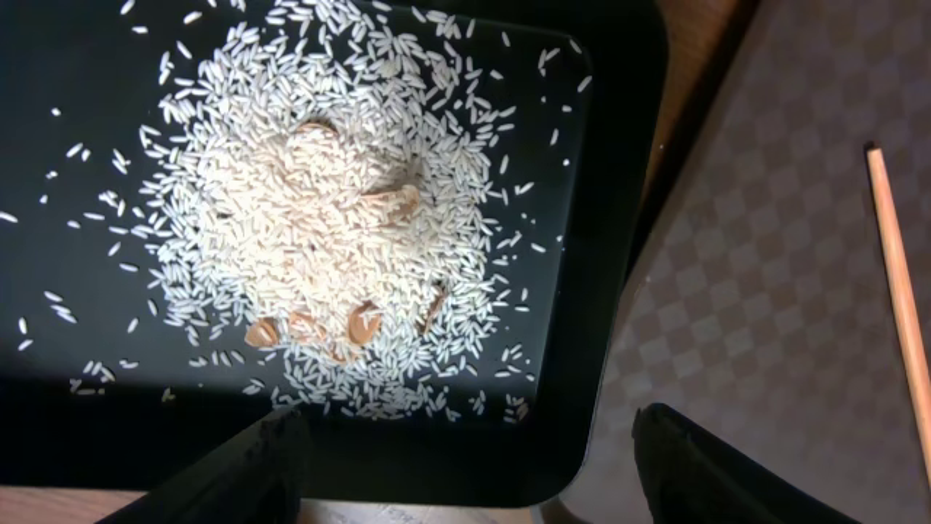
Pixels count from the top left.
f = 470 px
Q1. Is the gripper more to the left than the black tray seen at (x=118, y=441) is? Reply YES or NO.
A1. NO.

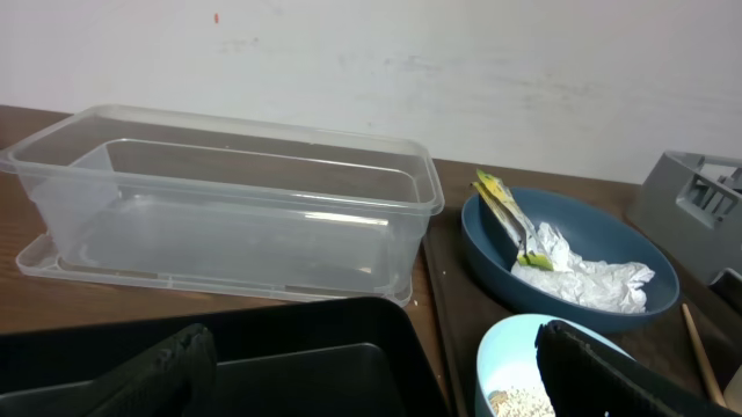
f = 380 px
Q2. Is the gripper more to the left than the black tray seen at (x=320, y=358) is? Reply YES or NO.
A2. NO.

